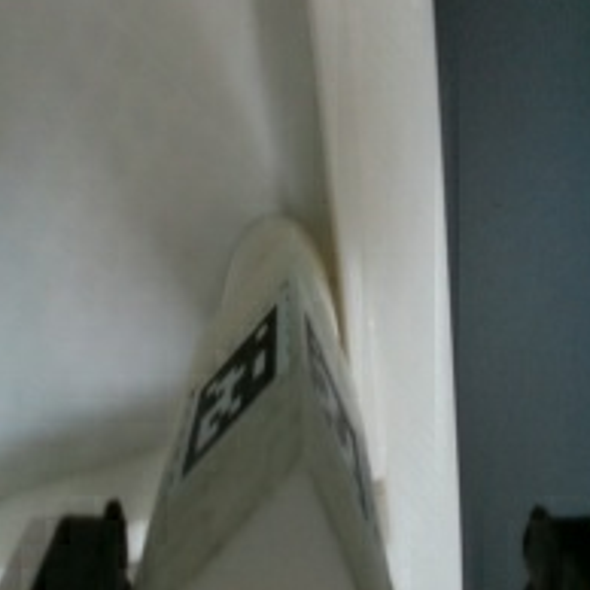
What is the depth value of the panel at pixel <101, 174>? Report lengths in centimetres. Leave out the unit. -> 14.7
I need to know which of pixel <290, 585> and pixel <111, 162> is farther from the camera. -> pixel <111, 162>
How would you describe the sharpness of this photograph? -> Soft and somewhat blurry
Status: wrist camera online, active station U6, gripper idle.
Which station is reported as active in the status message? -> Station U6
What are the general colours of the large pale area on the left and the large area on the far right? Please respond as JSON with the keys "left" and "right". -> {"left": "off-white", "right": "dark blue-grey"}
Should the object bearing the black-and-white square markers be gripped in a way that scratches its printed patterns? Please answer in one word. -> No
